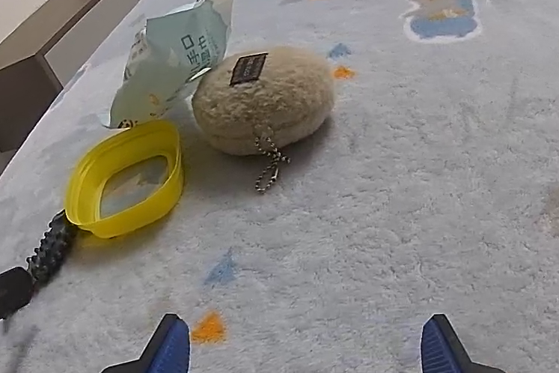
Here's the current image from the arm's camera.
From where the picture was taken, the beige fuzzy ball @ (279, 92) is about 21.1 centimeters away.
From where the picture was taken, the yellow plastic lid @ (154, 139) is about 26.1 centimeters away.
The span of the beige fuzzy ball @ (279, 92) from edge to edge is 7.2 centimeters.
